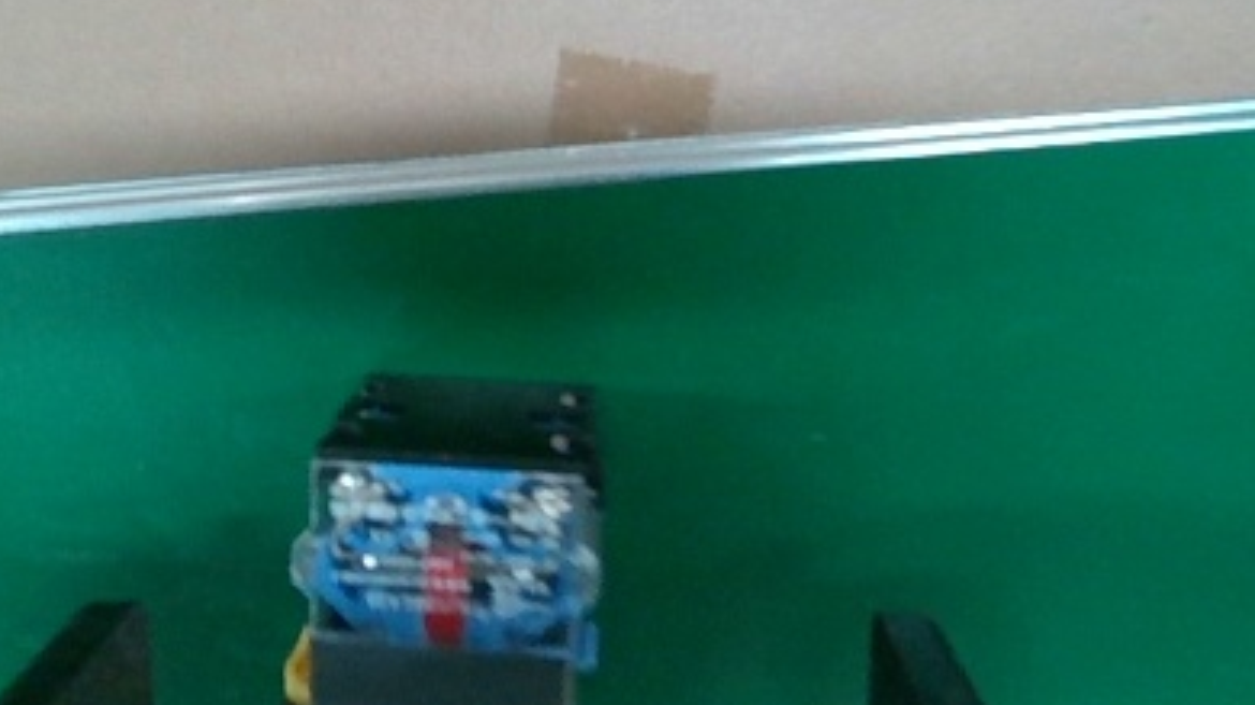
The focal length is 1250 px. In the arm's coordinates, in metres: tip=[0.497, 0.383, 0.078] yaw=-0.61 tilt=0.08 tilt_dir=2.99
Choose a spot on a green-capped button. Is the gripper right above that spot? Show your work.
Green-capped button: pixel (452, 581)
Spot straight below the gripper: (521, 645)
Offset right in the picture ≈ -0.005 m
Offset up in the picture ≈ 0.019 m
Picture right, in the arm's axes = (cos(yaw), sin(yaw)) = (cos(-0.61), sin(-0.61)) = (0.820, -0.573)
Picture up, in the arm's axes = (-sin(yaw), cos(yaw)) = (0.573, 0.820)
Move = offset right · picture right + offset up · picture up = -0.005 · (0.820, -0.573) + 0.019 · (0.573, 0.820) = (0.007, 0.018) m
Target = tip + move = (0.497, 0.383) + (0.007, 0.018) = (0.504, 0.401) m
Length of the move = √(0.007² + 0.018²) = 0.019 m
Lined up (within 0.02 m)? 0.019 < 0.02, so yes
